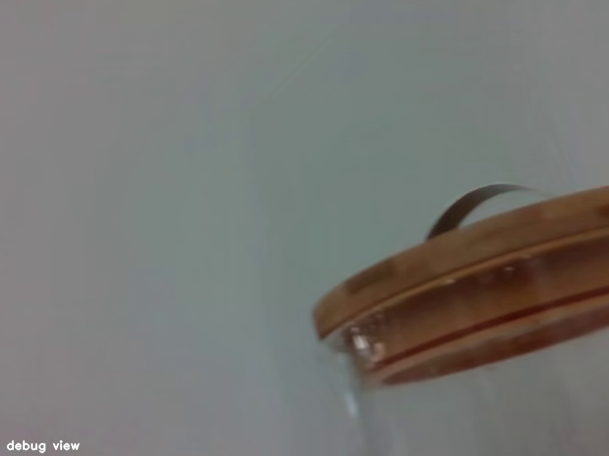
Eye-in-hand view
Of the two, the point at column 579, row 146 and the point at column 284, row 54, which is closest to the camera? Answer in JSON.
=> {"answer": "point at column 579, row 146"}
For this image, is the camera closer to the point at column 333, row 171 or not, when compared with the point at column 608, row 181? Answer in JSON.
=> {"answer": false}
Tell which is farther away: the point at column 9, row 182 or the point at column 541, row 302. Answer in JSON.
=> {"answer": "point at column 9, row 182"}
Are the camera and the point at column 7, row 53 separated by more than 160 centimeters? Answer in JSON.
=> {"answer": false}
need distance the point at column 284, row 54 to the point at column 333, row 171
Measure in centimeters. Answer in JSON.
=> {"answer_cm": 9.5}
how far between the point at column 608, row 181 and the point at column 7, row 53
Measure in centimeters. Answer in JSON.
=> {"answer_cm": 52.9}
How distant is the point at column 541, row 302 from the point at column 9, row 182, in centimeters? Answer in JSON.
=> {"answer_cm": 56.6}
